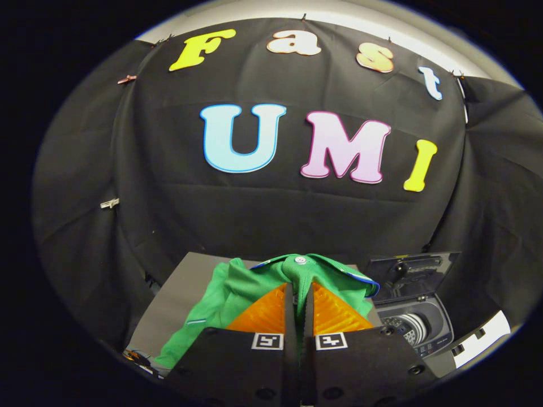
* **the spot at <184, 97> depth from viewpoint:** 62.1 cm
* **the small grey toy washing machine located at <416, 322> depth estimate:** 39.0 cm
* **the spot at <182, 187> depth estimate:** 79.6 cm
